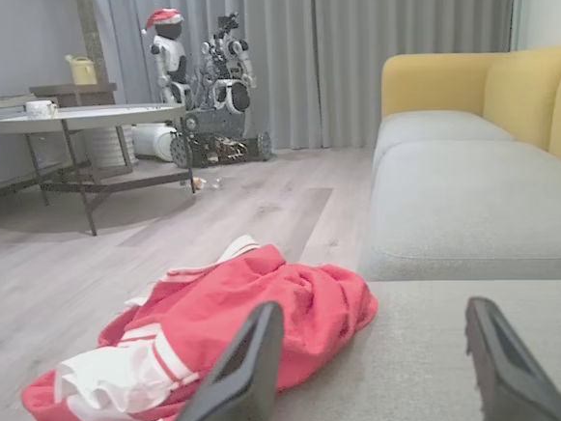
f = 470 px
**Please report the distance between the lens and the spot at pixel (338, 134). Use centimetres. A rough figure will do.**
389

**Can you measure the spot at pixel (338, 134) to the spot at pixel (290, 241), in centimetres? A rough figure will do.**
226

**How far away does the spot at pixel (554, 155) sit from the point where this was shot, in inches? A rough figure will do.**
54

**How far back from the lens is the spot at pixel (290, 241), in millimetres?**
1794

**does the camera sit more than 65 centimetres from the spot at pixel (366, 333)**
no

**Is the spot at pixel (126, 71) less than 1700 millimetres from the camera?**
no

